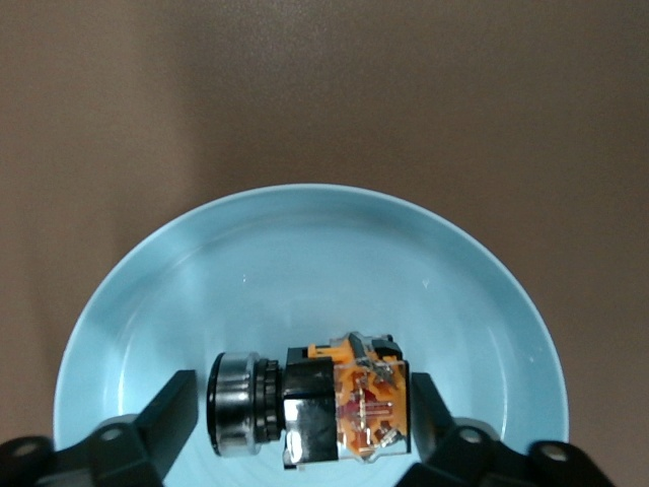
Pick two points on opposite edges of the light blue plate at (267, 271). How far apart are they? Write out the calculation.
Physical span ~ 16.5 cm
Edge pixels: (72, 335), (548, 335)
Apparent span = 548 - 72 = 476 px
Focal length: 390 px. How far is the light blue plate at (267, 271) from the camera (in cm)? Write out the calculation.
Depth = focal length * physical span / apparent span = 390 * 16.5 / 476 = 13.5 cm
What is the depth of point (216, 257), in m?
0.147
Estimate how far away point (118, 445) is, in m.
0.102
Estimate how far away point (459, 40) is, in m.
0.143
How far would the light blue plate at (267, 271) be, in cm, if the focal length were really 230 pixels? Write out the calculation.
Depth = focal length * physical span / apparent span = 230 * 16.5 / 476 = 8.0 cm
